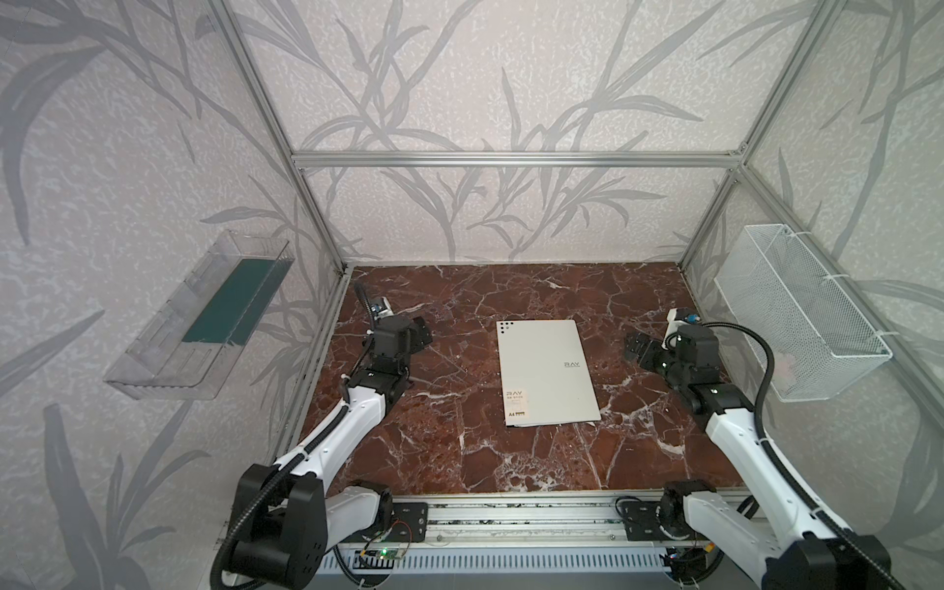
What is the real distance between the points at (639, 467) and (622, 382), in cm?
21.2
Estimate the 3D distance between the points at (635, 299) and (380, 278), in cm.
83.2
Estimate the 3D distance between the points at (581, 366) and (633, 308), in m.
0.278
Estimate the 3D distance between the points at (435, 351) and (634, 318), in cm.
60.2
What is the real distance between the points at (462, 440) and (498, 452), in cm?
9.1
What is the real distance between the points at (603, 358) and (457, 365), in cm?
40.7
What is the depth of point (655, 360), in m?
0.736
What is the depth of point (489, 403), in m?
0.927
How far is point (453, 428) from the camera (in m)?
0.886
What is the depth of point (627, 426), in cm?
89.2
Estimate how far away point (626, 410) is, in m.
0.919
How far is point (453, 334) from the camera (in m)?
1.063
